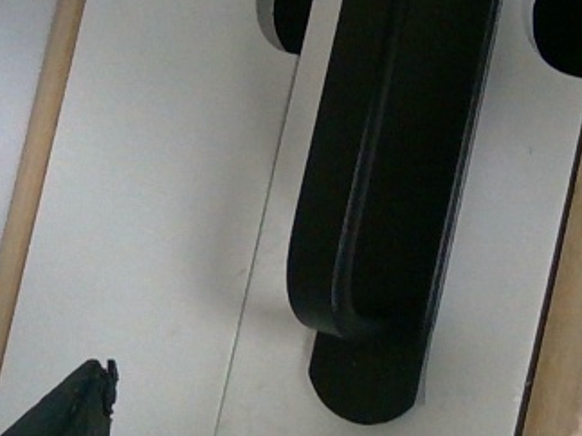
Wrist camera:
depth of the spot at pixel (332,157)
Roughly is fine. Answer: 15 centimeters from the camera.
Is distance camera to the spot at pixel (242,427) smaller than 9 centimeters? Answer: Nope
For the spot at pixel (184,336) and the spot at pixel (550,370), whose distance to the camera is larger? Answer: The spot at pixel (184,336).
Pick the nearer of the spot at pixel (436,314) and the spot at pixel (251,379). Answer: The spot at pixel (436,314).
